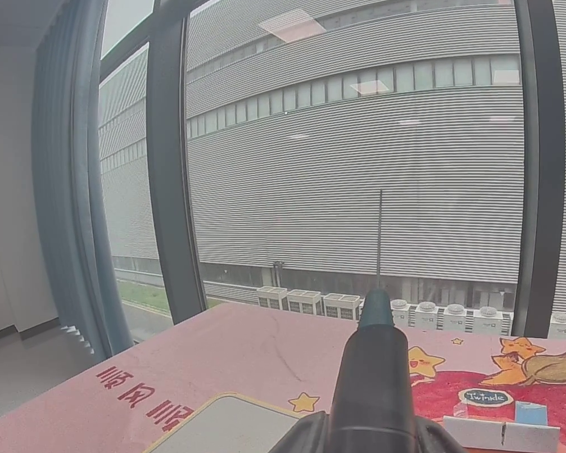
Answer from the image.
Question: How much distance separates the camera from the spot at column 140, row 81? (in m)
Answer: 1.600 meters

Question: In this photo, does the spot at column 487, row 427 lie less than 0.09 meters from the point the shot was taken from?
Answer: no

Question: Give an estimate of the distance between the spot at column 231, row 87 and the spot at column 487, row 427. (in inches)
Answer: 54.4 inches

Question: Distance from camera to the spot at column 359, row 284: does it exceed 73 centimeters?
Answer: yes

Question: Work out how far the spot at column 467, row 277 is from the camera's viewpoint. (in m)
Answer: 0.766 meters

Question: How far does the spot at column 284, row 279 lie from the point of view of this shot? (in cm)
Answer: 120.6 centimeters

